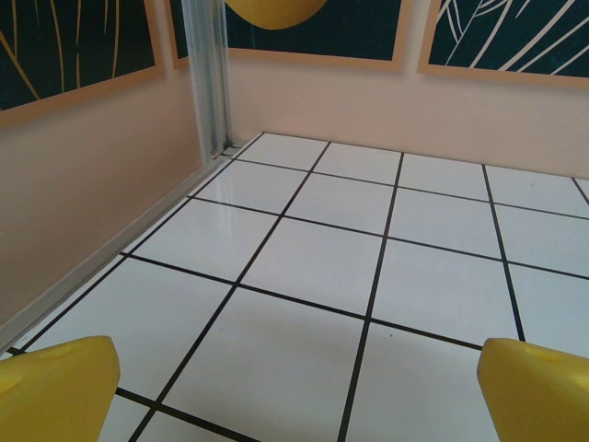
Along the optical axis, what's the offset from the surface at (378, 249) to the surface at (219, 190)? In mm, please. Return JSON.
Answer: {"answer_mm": 79}
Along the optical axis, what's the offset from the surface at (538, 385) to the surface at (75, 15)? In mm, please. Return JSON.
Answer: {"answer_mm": 235}
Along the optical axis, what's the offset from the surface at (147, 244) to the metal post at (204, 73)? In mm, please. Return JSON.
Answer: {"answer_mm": 170}
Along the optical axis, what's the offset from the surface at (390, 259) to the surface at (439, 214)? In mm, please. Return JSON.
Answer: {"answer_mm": 58}
